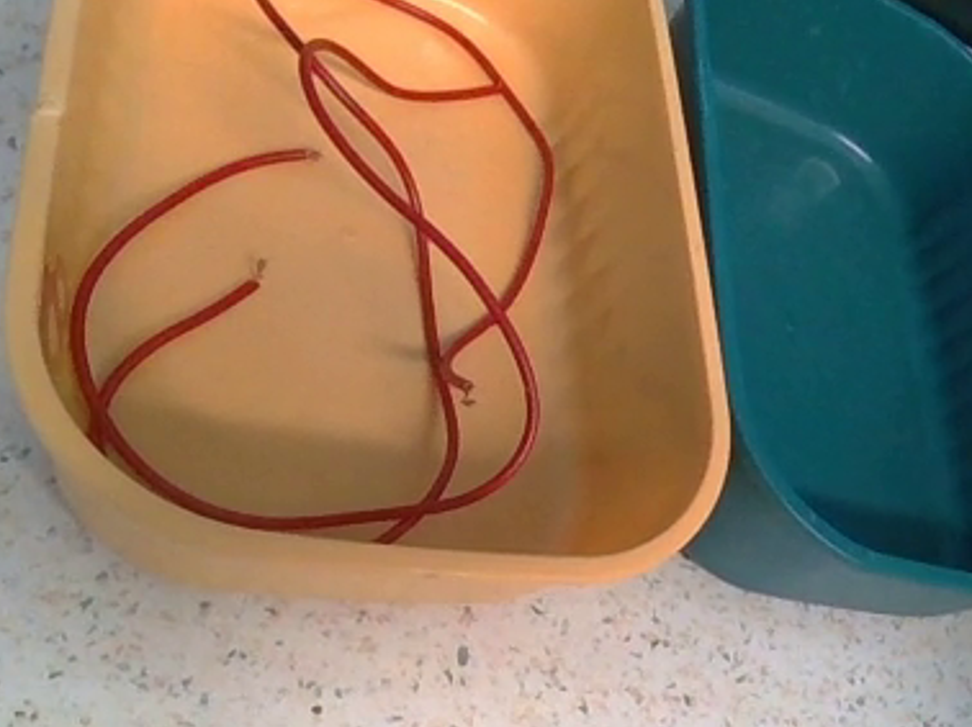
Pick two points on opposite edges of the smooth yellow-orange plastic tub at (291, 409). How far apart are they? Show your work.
Real size ≈ 16.7 cm
Opposite edges: (19, 217), (695, 217)
Apparent size = 695 - 19 = 676 px
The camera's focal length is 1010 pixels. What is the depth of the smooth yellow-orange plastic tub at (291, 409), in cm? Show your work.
Distance = focal length * real size / apparent size = 1010 * 16.7 / 676 = 25.0 cm
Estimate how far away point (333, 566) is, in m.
0.193
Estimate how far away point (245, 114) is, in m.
0.297
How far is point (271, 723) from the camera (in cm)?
23.7
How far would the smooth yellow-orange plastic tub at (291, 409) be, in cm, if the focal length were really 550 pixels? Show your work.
Distance = focal length * real size / apparent size = 550 * 16.7 / 676 = 13.6 cm
